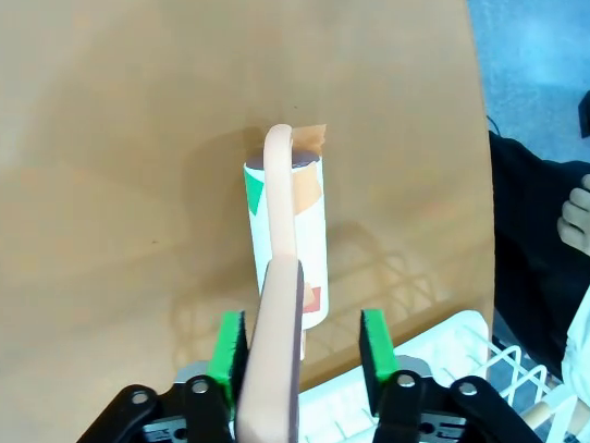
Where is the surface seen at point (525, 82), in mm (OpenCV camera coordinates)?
(822, -501, 1188)

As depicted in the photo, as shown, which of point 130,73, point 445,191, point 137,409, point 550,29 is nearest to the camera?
point 137,409

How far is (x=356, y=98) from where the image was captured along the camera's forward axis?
0.236m

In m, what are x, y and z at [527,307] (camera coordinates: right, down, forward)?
(0.383, 0.141, 0.564)

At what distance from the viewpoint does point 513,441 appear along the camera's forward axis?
0.245ft

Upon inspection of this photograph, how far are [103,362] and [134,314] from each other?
5.0 cm

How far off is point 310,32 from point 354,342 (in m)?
0.228

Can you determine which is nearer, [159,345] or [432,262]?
[159,345]

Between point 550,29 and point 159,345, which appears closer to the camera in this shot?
point 159,345

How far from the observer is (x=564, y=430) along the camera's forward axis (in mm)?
231

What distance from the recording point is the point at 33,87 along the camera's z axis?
0.581ft

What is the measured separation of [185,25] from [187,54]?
17mm

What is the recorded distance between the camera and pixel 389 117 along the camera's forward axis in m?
0.246

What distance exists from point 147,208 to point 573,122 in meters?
1.713

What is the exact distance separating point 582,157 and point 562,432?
1.650m

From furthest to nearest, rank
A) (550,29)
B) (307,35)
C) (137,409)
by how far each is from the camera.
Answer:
(550,29)
(307,35)
(137,409)

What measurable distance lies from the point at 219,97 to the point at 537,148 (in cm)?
147.1

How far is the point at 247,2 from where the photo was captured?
198 millimetres

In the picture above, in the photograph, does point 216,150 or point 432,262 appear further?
point 432,262

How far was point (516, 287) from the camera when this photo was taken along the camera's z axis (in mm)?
592

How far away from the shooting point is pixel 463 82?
0.253 m

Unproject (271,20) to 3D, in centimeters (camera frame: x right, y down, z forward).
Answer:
(-1.3, -11.5, 20.5)

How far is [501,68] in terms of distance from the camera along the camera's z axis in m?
1.141
